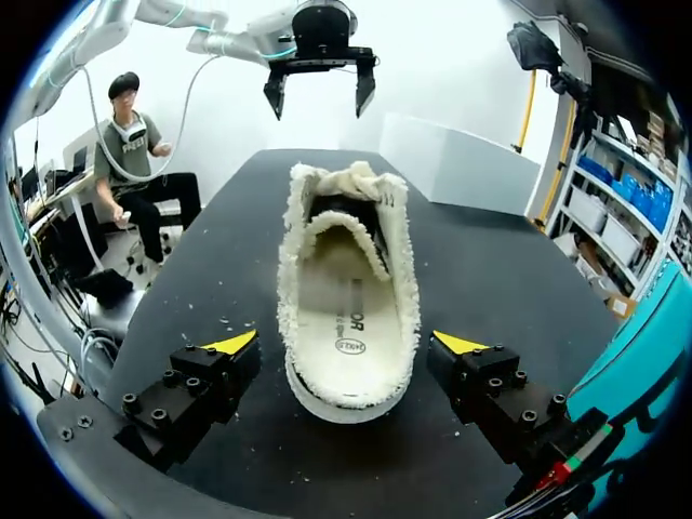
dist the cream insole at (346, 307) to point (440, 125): 349 mm.
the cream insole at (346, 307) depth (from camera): 150 mm.
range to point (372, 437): 102 mm.
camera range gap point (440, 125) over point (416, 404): 204 mm.
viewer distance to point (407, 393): 126 mm.
